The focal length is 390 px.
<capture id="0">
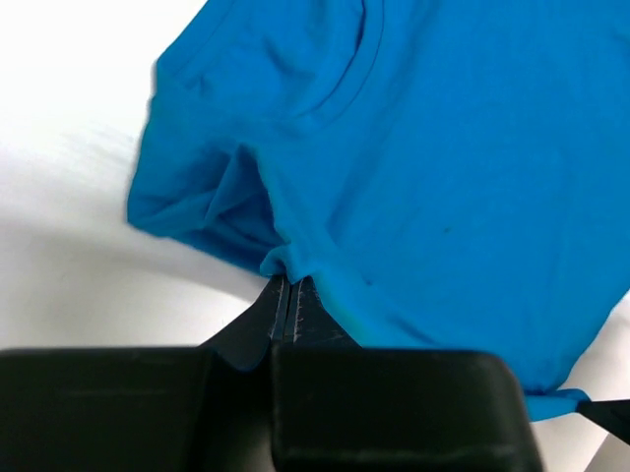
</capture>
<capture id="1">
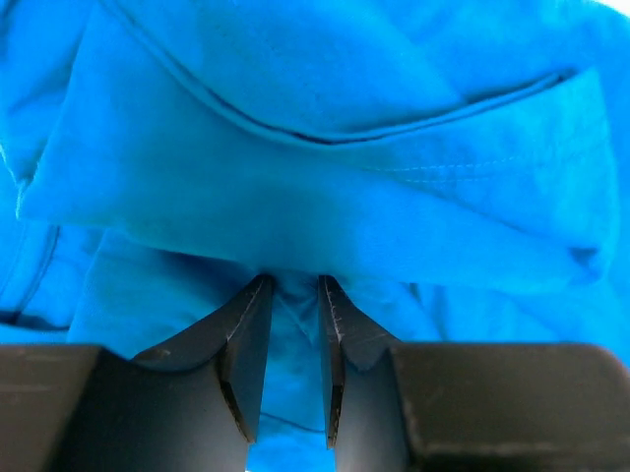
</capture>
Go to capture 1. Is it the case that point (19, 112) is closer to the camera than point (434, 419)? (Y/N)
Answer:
N
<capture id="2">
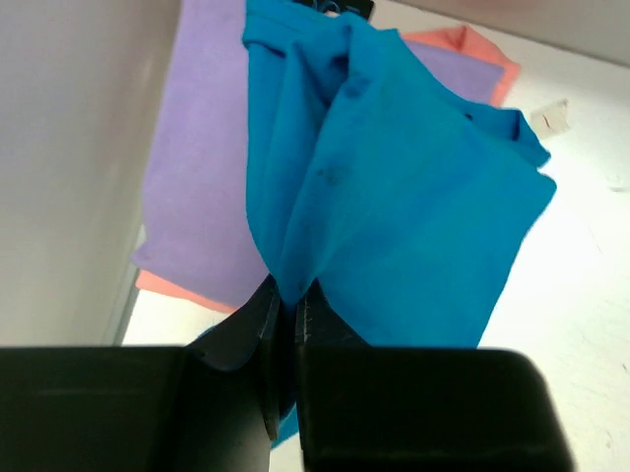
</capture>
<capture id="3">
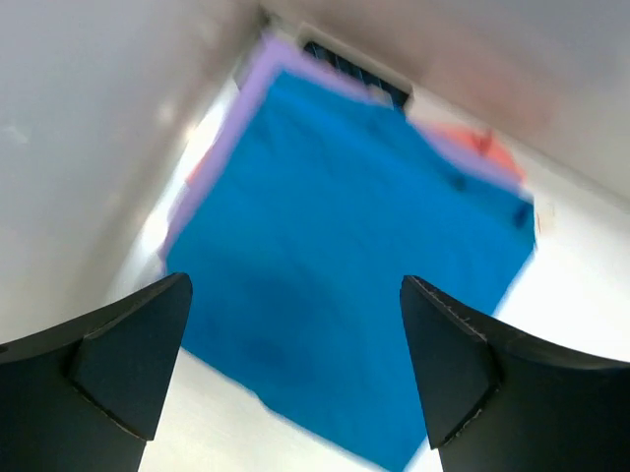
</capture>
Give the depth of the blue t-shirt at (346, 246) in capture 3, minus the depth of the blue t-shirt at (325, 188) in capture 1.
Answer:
19.7 cm
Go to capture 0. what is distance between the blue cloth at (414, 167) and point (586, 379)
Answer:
48.6 cm
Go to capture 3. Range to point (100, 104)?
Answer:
29.9 cm
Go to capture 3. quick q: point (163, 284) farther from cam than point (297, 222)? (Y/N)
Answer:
N
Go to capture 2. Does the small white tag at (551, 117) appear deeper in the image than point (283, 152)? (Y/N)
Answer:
Y
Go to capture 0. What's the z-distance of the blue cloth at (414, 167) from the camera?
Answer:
30.2 cm
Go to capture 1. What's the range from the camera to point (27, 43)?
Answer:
10.4 cm
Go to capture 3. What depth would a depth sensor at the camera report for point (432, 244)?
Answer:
32.4 cm
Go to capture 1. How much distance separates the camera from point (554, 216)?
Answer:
12.7 cm
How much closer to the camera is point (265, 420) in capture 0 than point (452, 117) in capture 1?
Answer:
5.0 cm
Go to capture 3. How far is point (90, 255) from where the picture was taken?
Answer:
33.6 cm
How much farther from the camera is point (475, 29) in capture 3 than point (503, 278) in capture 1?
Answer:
15.9 cm
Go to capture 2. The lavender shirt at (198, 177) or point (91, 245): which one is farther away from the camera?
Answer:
point (91, 245)
